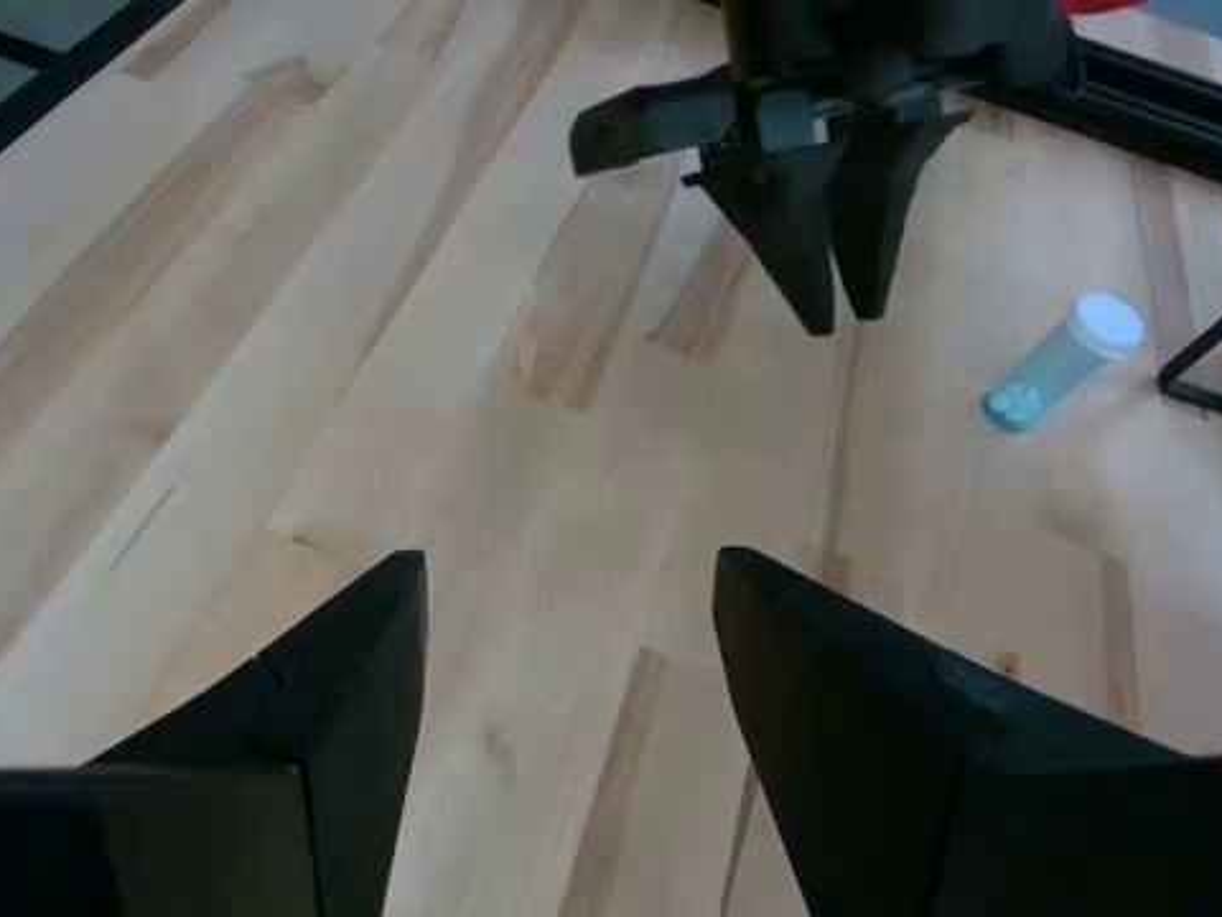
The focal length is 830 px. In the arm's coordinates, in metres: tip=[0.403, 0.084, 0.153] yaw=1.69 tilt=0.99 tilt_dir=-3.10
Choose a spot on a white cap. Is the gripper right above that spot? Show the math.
White cap: at (1103, 322)
Spot straight below the gripper: (477, 843)
Gap right in the image ≈ 0.222 m
Gap up in the image ≈ 0.173 m
Image right, in the arm's axes = (cos(yaw), sin(yaw)) = (cos(1.69), sin(1.69)) = (-0.119, 0.993)
Image up, in the arm's axes = (-sin(yaw), cos(yaw)) = (-0.993, -0.119)
Move = gap right × image right + gap up × image up = 0.222 × (-0.119, 0.993) + 0.173 × (-0.993, -0.119) = (-0.198, 0.200) m
New position = tip + move = (0.403, 0.084) + (-0.198, 0.200) = (0.205, 0.284) m
Length of the move = √((-0.198)² + 0.200²) = 0.281 m
Lined up (within 0.02 m)? 0.281 ≥ 0.02, so no
